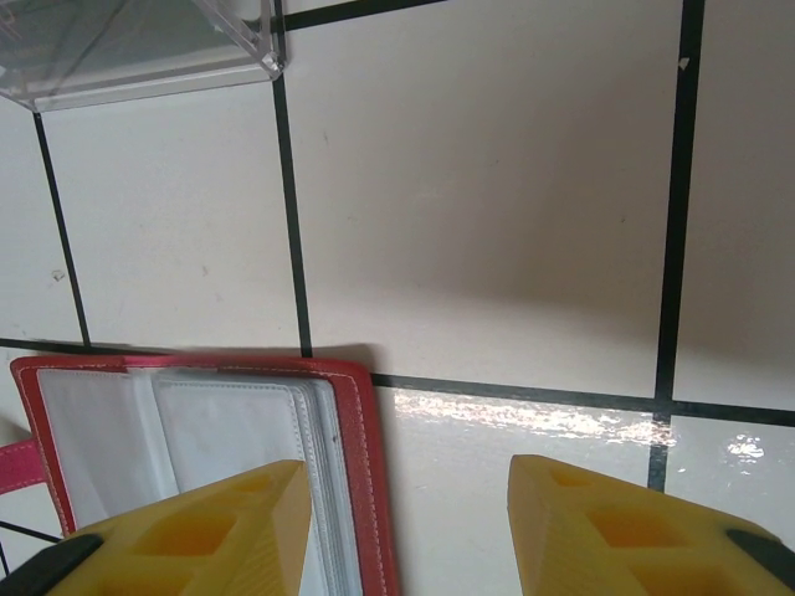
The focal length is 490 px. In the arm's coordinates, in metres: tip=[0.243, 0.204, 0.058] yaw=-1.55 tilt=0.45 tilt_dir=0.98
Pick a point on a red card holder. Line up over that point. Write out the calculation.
Red card holder: pixel (360, 472)
Where the gripper would land: (470, 391)
Gap right in the picture ≈ -0.032 m
Gap up in the picture ≈ -0.027 m
Picture right, in the arm's axes = (cos(yaw), sin(yaw)) = (cos(-1.55), sin(-1.55)) = (0.021, -1.000)
Picture up, in the arm's axes = (-sin(yaw), cos(yaw)) = (1.000, 0.021)
Move = gap right * picture right + gap up * picture up = -0.032 * (0.021, -1.000) + (-0.027) * (1.000, 0.021) = (-0.028, 0.031) m
Target = tip + move = (0.243, 0.204) + (-0.028, 0.031) = (0.215, 0.235) m
Length of the move = sqrt((-0.028)^2 + 0.031^2) = 0.042 m
Lined up before moving (within 0.02 m)? 0.042 >= 0.02, so no
